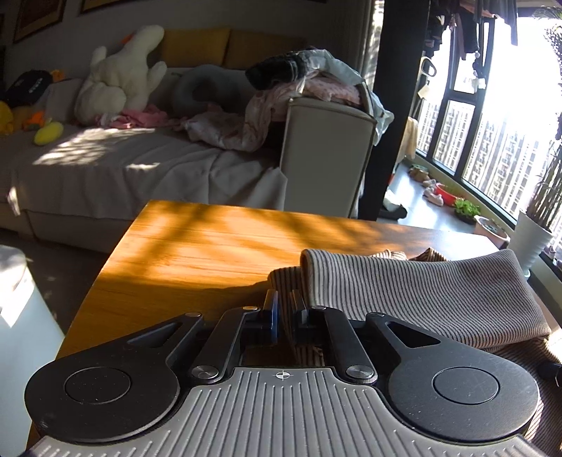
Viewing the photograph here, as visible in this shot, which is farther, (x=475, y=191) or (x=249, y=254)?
(x=475, y=191)

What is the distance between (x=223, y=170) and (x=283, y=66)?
0.33m

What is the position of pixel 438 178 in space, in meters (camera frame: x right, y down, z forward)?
(1.853, -0.637, 2.671)

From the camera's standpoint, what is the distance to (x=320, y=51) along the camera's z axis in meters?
0.59

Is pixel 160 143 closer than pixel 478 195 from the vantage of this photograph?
Yes

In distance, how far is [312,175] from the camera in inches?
27.92

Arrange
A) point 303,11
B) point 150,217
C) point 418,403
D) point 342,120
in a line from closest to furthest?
point 418,403 → point 150,217 → point 342,120 → point 303,11

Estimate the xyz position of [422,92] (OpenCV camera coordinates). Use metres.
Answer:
(0.911, -0.904, 1.351)

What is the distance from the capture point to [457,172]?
2453 mm

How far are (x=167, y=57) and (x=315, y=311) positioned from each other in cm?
149.2

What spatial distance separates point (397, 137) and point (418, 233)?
1011 millimetres

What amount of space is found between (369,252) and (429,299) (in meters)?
0.13

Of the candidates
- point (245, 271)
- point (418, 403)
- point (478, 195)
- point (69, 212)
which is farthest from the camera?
point (478, 195)

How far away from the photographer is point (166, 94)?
1017 mm

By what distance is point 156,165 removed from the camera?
673 mm

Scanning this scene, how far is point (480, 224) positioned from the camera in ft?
5.35

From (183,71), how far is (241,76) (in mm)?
287

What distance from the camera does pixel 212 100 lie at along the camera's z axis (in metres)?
1.05

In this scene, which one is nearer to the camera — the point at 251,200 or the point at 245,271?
the point at 245,271

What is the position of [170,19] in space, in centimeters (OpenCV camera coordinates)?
(-63.7, -122.5, 103.4)

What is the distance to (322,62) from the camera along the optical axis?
598mm

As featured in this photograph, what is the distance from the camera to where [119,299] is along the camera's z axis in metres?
0.18

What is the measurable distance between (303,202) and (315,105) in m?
0.27
